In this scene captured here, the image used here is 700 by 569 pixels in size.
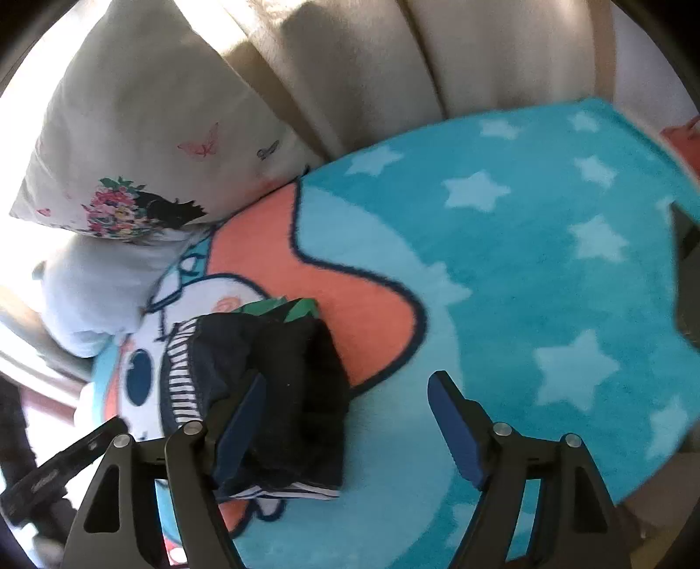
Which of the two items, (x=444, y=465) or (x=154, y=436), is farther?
(x=154, y=436)

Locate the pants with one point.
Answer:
(289, 372)

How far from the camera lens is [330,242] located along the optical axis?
231mm

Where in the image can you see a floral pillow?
[131,145]

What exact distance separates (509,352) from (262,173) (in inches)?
11.31

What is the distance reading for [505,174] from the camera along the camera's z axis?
0.187 metres

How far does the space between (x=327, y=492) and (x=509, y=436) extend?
120mm

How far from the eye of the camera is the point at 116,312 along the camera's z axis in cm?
30.8

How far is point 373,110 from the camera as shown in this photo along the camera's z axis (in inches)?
9.87

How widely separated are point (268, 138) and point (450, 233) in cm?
20.6

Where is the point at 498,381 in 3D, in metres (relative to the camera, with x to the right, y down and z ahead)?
(0.089, 0.048, 0.134)

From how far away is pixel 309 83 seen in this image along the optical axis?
8.18 inches

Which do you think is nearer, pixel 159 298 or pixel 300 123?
pixel 300 123

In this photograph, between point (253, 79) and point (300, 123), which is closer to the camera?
point (253, 79)

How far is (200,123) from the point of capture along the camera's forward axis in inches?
6.78

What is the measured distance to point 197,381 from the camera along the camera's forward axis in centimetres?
14.9

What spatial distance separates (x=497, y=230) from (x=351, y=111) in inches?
8.19

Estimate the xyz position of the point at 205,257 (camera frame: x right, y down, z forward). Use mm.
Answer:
(-179, -54, 306)

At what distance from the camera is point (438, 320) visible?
16.6 centimetres
